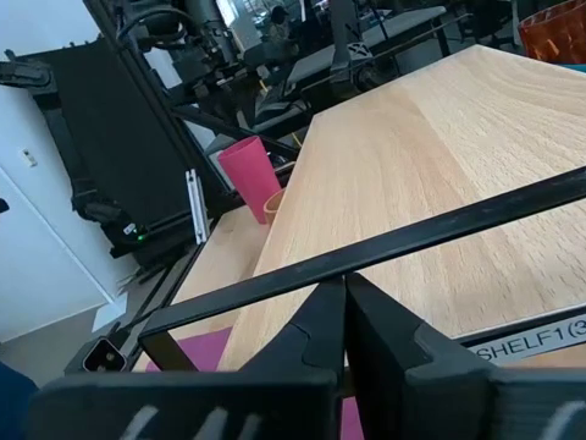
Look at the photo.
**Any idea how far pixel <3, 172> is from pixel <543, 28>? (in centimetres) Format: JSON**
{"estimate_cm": 328.1}

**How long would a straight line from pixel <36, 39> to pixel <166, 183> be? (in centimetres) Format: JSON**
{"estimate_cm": 200.9}

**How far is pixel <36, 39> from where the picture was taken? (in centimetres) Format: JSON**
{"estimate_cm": 228.3}

